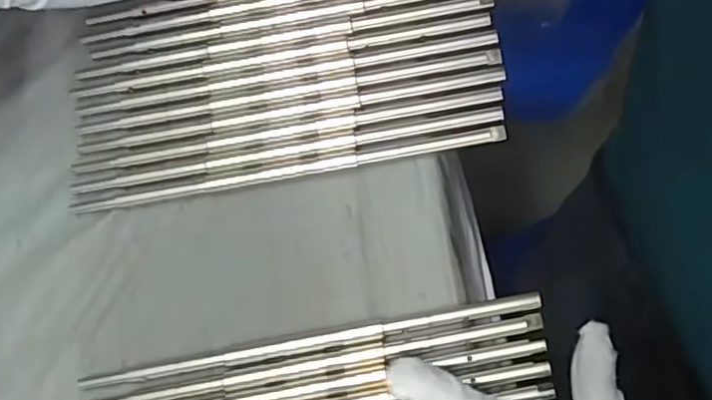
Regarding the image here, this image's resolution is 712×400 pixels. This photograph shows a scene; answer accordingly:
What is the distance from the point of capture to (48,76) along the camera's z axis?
363mm

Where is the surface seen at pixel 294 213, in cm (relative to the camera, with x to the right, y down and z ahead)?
(-2.9, 0.7, 32.7)

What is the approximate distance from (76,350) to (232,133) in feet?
0.410

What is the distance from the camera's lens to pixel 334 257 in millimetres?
321

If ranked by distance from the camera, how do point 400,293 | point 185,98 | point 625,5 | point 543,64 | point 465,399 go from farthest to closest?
point 543,64, point 625,5, point 185,98, point 400,293, point 465,399

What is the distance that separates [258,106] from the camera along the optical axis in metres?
0.335

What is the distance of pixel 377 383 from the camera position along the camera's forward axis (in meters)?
0.296

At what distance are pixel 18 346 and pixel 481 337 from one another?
217 millimetres

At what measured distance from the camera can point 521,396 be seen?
11.22 inches

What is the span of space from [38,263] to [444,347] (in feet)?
0.658

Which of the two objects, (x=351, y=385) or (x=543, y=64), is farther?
(x=543, y=64)

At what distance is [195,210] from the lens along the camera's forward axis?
33.2 cm

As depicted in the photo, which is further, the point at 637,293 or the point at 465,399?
the point at 637,293

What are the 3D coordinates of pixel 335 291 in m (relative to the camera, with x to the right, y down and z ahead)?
(-0.009, 0.044, 0.317)

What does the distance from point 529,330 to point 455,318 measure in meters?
0.034

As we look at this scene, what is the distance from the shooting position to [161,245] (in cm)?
33.0

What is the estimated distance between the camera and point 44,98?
360mm

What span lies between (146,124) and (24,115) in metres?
0.068

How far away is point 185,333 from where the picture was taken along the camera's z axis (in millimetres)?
318

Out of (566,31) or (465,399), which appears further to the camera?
(566,31)

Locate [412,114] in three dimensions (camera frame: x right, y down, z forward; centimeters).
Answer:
(2.8, -4.2, 32.3)

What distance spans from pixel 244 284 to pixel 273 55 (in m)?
0.115

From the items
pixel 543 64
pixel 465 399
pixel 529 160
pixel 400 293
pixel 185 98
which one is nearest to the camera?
pixel 465 399
